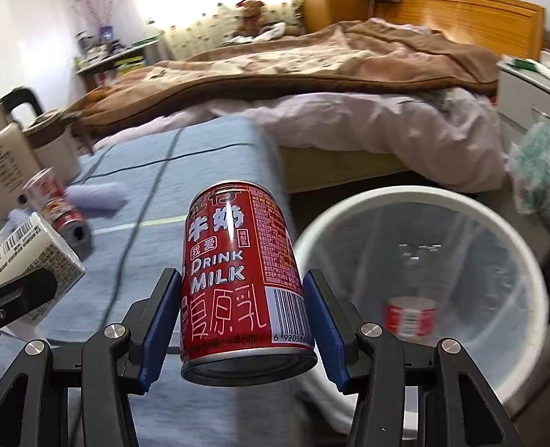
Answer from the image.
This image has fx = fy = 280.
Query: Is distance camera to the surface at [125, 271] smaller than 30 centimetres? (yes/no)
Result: yes
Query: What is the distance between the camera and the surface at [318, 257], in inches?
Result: 10.2 inches
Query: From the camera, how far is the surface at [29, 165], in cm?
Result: 38.3 centimetres
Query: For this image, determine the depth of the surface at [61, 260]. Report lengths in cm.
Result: 11.8 centimetres
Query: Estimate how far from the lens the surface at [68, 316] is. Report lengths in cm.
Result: 20.7 centimetres
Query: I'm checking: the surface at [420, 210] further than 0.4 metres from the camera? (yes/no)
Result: no
